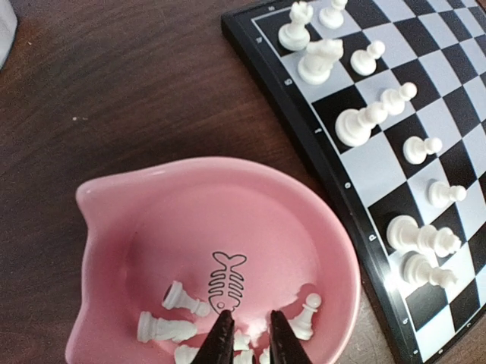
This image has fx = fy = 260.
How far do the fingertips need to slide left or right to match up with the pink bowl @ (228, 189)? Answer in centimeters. left by 1.3
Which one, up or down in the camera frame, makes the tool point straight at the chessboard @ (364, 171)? up
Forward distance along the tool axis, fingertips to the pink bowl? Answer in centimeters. 5.3
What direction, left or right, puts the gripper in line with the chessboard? right
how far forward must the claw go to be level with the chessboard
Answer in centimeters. 5.8
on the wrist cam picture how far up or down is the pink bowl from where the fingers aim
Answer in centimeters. up by 3.4
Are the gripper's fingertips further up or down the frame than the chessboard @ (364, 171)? down
